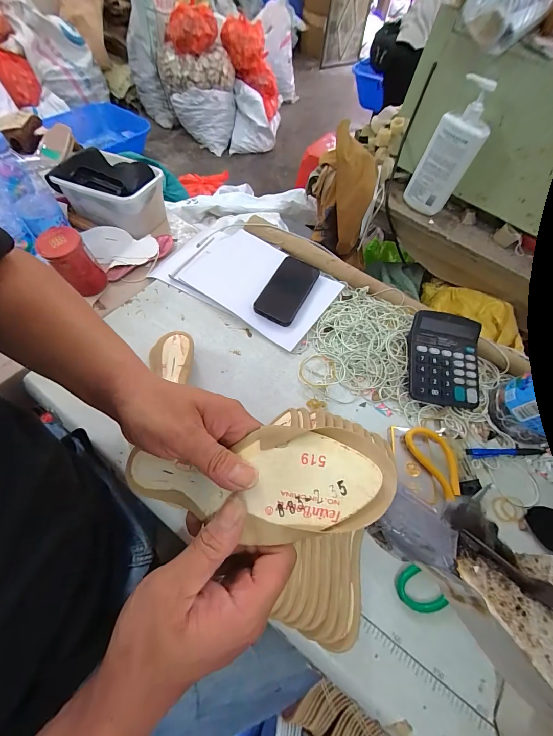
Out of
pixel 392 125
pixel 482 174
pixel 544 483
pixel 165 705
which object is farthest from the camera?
pixel 392 125

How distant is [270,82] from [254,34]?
1.010 ft

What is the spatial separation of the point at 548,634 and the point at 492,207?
93.2cm

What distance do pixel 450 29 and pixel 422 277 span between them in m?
0.573

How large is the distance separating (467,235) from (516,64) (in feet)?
1.093

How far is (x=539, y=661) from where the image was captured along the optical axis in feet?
0.636

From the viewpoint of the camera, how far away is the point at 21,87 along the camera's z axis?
186.3cm

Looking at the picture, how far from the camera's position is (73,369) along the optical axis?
0.261 meters

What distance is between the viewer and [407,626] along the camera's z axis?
342 millimetres

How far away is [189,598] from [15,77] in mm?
2921

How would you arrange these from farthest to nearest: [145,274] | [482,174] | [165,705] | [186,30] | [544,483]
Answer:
[186,30]
[482,174]
[145,274]
[544,483]
[165,705]

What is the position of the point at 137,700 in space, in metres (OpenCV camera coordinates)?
(-0.077, 0.185, 0.167)

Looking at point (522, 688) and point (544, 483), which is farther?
point (544, 483)

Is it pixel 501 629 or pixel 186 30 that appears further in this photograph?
pixel 186 30

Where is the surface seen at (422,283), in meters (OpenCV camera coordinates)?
(0.497, -0.289, 1.023)

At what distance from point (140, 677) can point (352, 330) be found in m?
0.469

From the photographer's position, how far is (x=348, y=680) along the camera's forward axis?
0.325 metres

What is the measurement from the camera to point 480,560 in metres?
0.220

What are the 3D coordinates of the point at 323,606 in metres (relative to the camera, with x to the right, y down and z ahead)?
(0.050, 0.252, 0.318)

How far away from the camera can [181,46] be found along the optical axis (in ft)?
6.019

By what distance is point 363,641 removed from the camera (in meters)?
0.334

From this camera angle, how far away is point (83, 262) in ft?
1.680
